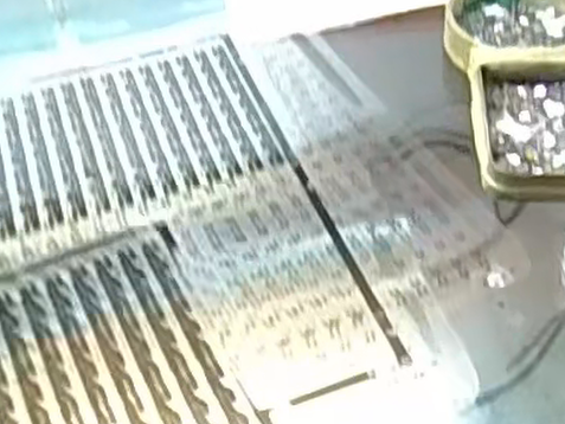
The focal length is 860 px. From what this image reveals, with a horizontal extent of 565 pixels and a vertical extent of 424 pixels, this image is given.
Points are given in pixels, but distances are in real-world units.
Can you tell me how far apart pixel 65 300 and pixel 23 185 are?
0.249 ft

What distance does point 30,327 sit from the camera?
0.344 m

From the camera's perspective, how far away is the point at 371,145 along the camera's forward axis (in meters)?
0.416

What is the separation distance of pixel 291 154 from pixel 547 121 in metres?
0.127

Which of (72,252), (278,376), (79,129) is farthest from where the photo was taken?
(79,129)

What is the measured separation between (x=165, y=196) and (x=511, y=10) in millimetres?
230

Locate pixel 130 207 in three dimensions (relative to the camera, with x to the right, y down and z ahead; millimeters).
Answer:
(-67, -2, 392)

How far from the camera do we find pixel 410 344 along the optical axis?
0.331m

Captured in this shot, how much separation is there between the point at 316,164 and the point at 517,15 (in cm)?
16.4

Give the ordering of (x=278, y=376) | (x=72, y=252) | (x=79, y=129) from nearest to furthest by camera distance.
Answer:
(x=278, y=376)
(x=72, y=252)
(x=79, y=129)

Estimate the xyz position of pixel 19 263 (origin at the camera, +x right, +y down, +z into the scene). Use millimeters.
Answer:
(-109, 21, 370)

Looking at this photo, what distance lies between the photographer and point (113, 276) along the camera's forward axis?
0.362 meters

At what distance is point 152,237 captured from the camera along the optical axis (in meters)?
0.377

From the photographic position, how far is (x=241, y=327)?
0.341m

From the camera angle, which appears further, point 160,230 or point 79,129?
point 79,129

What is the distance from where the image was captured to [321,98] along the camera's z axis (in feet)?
1.450

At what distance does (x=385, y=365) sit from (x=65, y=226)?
0.154 metres

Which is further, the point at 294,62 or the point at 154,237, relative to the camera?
the point at 294,62

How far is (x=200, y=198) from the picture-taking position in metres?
0.394

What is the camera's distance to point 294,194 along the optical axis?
0.393 metres

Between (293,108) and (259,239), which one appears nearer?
(259,239)

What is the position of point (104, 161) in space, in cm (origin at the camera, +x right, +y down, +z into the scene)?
(-8.3, -2.4, 41.4)

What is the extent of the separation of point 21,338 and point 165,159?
11.2cm
